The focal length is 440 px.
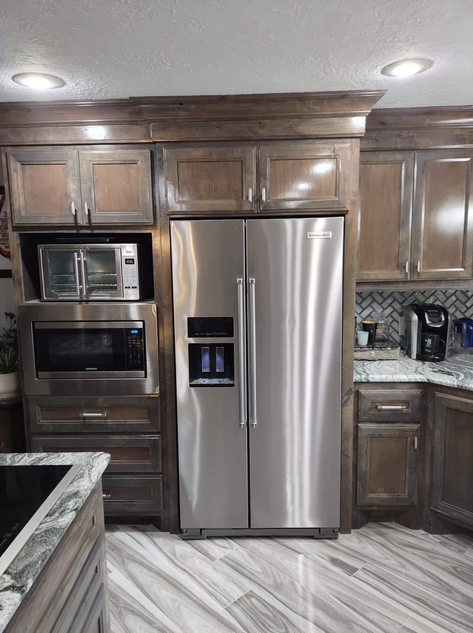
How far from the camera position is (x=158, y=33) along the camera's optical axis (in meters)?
1.55

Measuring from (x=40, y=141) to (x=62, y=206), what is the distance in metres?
0.36

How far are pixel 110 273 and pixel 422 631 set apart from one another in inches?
89.5

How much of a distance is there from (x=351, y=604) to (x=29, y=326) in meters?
2.19

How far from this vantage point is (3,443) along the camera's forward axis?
2699 mm

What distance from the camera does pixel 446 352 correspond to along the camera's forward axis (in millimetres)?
2771

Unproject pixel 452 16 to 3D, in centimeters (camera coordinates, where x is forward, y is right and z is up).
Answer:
(147, 73, 101)

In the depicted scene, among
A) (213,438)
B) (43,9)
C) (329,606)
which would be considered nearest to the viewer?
(43,9)

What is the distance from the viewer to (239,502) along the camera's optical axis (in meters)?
2.51

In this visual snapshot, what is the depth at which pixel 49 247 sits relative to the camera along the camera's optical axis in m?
2.38

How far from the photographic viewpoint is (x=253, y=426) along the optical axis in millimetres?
2439

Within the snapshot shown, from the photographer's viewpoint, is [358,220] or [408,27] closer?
[408,27]

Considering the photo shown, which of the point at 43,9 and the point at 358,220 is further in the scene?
the point at 358,220

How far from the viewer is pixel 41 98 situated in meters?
2.19

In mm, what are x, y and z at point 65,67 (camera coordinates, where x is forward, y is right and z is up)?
(1826, -716, 1045)

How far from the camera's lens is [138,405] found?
8.27ft

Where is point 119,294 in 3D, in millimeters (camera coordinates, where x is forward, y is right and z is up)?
(2424, -651, 125)

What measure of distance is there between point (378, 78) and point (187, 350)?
1.64 metres

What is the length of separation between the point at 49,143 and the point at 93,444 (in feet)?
5.58

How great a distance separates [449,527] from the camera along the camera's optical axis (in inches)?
101

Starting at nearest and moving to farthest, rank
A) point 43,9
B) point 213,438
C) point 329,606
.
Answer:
point 43,9
point 329,606
point 213,438

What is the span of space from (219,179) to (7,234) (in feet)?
5.44

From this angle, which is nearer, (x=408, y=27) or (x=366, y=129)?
(x=408, y=27)
